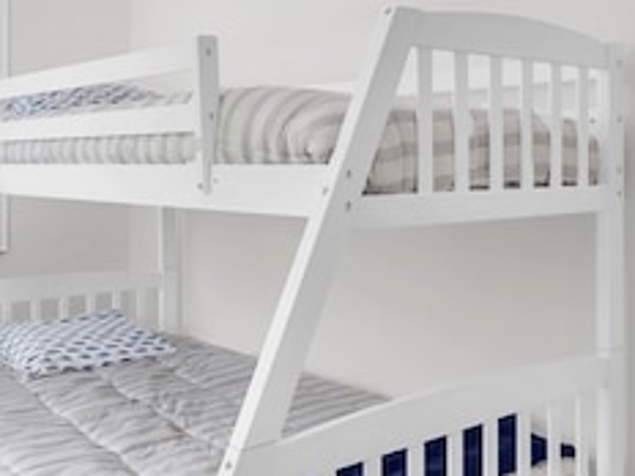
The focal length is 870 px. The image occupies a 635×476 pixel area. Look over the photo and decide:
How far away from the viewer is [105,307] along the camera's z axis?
11.5 ft

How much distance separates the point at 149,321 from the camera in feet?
11.6

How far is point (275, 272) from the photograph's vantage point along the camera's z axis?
10.5 feet

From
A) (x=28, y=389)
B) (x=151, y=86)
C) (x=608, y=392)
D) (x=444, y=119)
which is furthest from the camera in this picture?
(x=151, y=86)

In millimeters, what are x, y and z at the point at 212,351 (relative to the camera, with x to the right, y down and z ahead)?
(-395, 407, 3172)

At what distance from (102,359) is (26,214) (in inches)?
38.7

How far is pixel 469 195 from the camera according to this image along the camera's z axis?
69.6 inches

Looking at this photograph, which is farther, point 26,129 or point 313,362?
point 313,362

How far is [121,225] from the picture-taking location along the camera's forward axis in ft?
12.7

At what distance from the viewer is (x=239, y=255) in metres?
3.31

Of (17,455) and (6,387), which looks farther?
(6,387)

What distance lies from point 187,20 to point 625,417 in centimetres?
220

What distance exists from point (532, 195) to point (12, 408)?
151 cm

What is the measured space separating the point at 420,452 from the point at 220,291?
5.78ft

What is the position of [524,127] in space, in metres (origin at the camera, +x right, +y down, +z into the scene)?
(0.41, -0.23, 1.88)

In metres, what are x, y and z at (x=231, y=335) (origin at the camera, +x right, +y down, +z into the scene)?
(-0.35, 0.37, 3.37)

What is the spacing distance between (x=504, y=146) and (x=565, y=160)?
253 millimetres

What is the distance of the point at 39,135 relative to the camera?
223 centimetres

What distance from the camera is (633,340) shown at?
2.31m

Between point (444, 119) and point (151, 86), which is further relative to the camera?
point (151, 86)

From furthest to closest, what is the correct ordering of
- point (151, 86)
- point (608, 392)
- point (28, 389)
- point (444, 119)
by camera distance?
point (151, 86) > point (28, 389) > point (608, 392) > point (444, 119)

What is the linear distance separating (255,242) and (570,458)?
4.49ft

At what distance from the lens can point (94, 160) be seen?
6.72 feet
